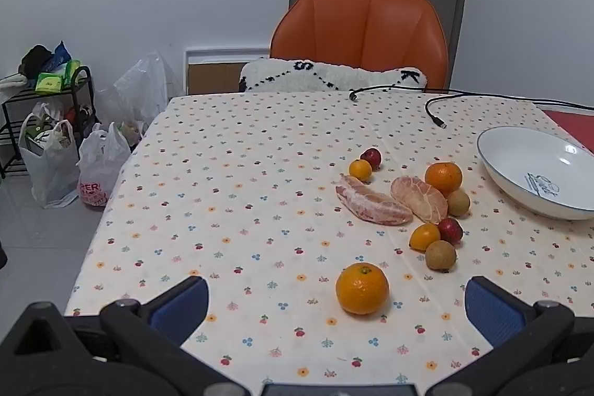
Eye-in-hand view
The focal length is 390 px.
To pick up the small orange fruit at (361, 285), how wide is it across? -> around 4 cm
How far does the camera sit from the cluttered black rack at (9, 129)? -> around 154 cm
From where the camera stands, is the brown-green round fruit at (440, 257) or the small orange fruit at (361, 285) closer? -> the small orange fruit
